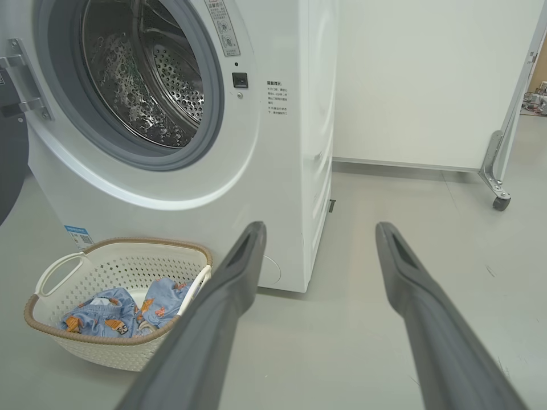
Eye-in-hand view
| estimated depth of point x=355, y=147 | 104 centimetres |
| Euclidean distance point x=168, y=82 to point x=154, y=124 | 14 centimetres |
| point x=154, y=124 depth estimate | 67 centimetres |
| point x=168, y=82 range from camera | 74 centimetres |
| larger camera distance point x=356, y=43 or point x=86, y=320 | point x=356, y=43 |
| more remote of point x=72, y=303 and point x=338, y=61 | point x=338, y=61 |
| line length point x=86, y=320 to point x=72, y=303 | 10 centimetres |
